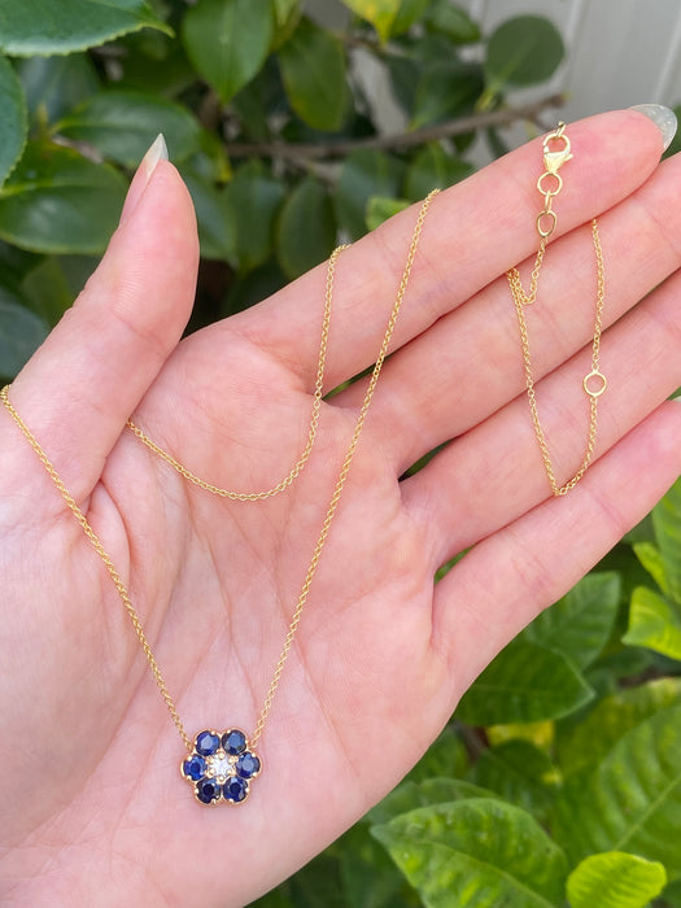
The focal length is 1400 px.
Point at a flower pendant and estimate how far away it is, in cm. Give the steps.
Location: (221, 767)
Endpoints: (209, 803), (234, 728)
Span in the image = √((234 - 209)² + (803 - 728)²) = 79 px
Actual span ≈ 1.6 cm
Depth = focal length × actual span / span in the image = 1400 × 1.6 / 79 = 28.4 cm
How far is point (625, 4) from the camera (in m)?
0.38
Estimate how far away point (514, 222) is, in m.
0.28
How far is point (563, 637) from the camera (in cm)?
31.3
